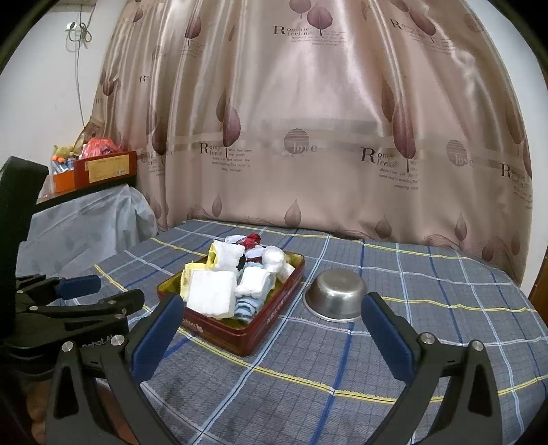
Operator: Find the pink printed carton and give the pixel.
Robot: There isn't a pink printed carton in this view.
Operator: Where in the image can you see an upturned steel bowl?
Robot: (337,294)
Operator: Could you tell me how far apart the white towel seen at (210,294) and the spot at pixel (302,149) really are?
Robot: 0.477 m.
